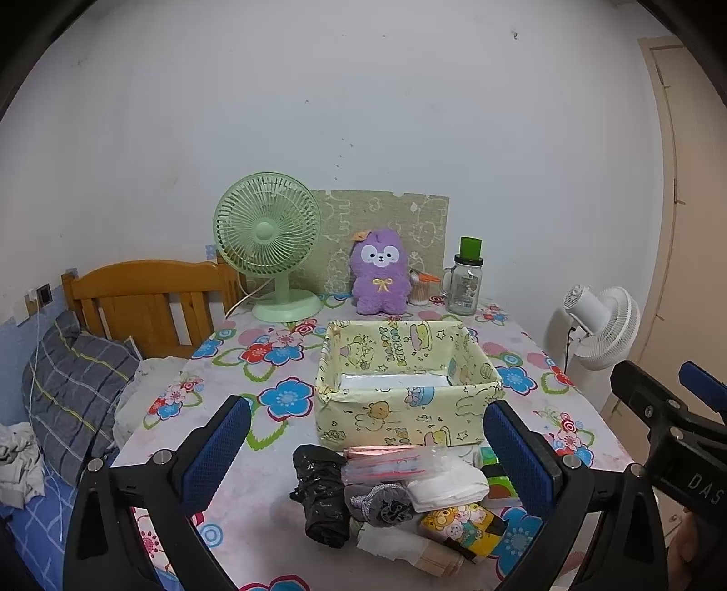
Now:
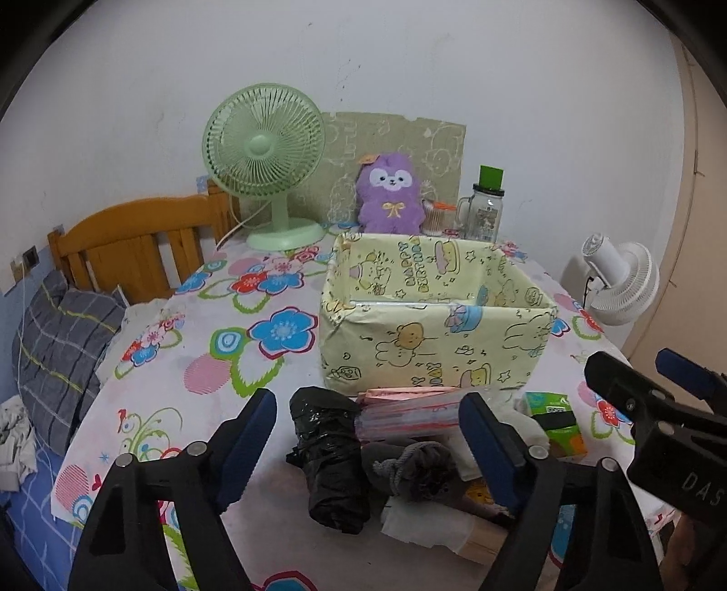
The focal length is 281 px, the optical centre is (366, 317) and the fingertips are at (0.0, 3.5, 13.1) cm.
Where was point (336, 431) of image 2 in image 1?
[327, 476]
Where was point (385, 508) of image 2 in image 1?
[361, 530]
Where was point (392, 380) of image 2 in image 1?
[370, 440]
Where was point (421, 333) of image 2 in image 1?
[388, 408]
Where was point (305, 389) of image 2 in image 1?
[304, 446]
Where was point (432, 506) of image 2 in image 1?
[393, 530]
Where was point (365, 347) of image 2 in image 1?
[347, 417]
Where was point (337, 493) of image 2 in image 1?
[326, 518]
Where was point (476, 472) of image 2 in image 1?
[426, 506]
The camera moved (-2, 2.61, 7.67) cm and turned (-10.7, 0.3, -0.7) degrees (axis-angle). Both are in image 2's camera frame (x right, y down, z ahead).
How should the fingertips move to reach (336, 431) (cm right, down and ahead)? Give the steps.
Same point in image 1: (327, 476)
Lens distortion: too large to triangulate
Depth ≈ 18.1 cm
Right of the camera ≈ -2.0 cm
Down from the camera ≈ 7.8 cm
Offset = (right, down, depth) - fingertips = (-2.0, 7.8, 18.1) - (0.0, 3.5, 13.1) = (-2.0, 4.3, 5.0) cm
Between the fingers? no
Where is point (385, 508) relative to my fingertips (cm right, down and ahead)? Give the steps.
Same point in image 1: (361, 530)
Lens distortion: too large to triangulate
Depth ≈ 14.8 cm
Right of the camera ≈ 1.2 cm
Down from the camera ≈ 12.1 cm
Offset = (right, down, depth) - fingertips = (1.2, 12.1, 14.8) - (0.0, 3.5, 13.1) = (1.2, 8.6, 1.7) cm
Between the fingers? no
